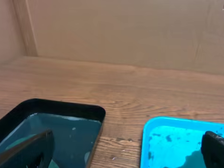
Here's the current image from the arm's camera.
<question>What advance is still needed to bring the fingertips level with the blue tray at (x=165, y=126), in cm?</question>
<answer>18.5 centimeters.</answer>
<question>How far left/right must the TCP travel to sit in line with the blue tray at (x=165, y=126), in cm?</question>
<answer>Right 8.0 centimeters.</answer>
